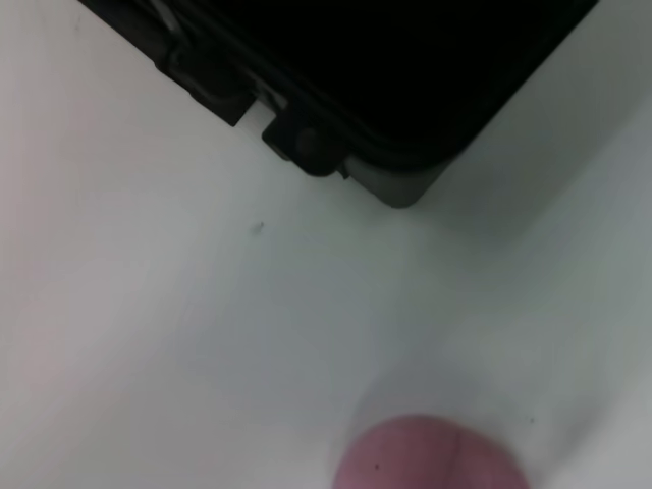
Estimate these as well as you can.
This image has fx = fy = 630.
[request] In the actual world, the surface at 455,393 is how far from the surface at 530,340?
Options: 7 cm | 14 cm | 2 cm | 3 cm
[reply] 3 cm
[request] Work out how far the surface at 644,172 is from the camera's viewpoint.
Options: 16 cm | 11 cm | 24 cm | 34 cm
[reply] 24 cm
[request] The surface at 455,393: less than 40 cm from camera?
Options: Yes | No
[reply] Yes
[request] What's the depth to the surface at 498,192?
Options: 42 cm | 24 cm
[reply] 24 cm
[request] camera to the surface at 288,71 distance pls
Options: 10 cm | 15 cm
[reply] 15 cm
